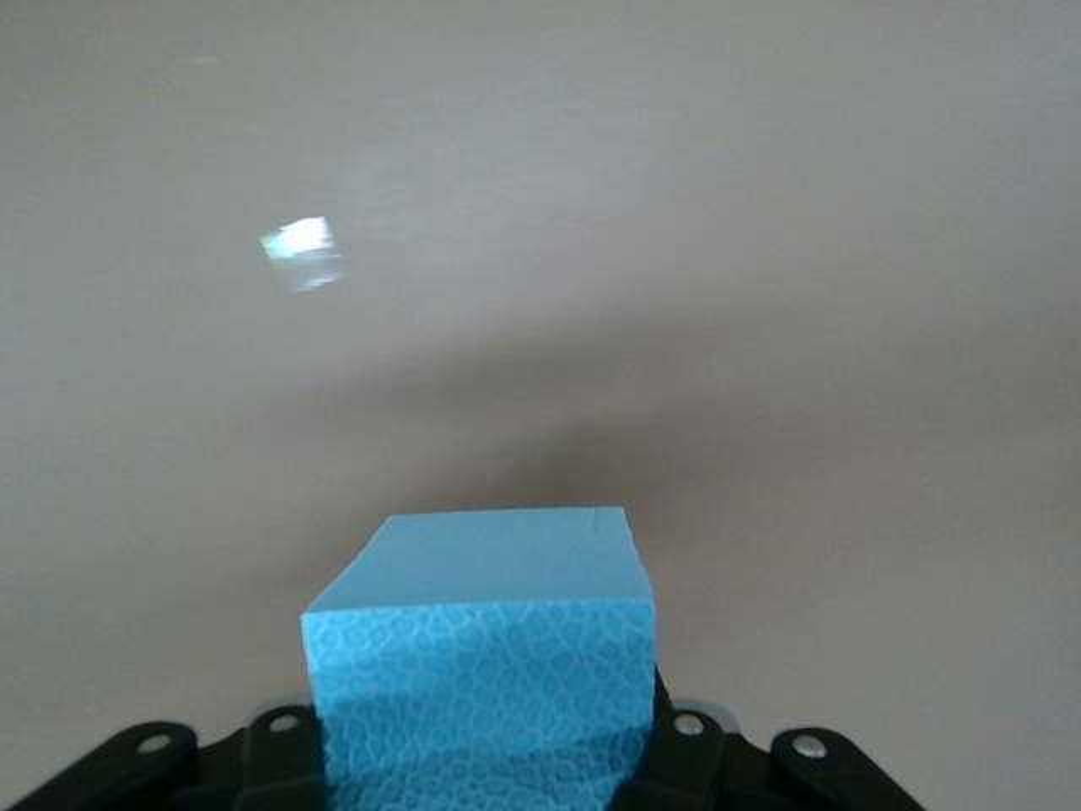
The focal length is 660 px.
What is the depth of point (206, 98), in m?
0.300
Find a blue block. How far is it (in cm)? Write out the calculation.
Location: (482, 651)
Endpoints: (308, 659), (654, 659)
Size in pixels = 654 − 308 = 346 px
True size ≈ 6.1 cm
Distance = focal length × true size ÷ size in pixels = 660 × 6.1 ÷ 346 = 11.6 cm
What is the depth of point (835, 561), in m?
0.371
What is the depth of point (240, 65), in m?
0.298
